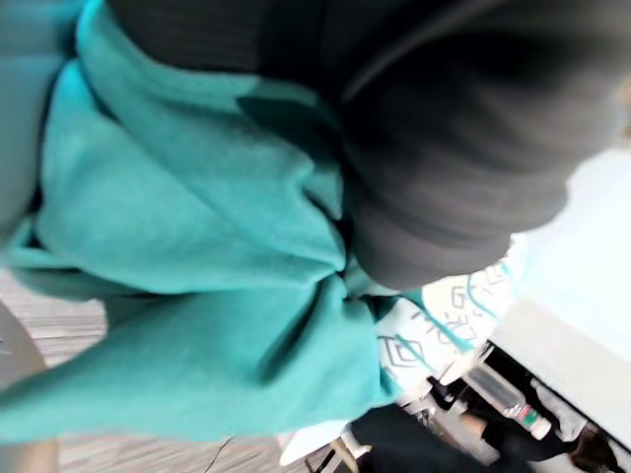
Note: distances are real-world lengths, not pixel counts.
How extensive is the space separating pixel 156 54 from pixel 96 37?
0.043ft

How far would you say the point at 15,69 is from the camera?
0.207 ft

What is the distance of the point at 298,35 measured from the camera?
0.225ft

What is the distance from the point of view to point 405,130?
7.0 cm

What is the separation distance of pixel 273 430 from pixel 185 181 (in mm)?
76

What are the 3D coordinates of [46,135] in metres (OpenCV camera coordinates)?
(-0.065, -0.026, 0.069)

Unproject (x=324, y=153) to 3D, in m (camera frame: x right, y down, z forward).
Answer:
(0.000, -0.025, 0.081)

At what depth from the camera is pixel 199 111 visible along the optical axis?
73 millimetres

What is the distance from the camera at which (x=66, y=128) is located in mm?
69

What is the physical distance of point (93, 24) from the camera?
0.213 ft

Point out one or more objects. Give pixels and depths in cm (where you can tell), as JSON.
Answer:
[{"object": "dark cover", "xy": [455, 148], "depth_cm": 6.8}, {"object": "teal cloth", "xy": [197, 297]}]

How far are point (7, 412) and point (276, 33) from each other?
10.4 cm

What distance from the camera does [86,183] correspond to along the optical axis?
70 mm

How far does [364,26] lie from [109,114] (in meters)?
0.062

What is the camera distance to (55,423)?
0.226 feet
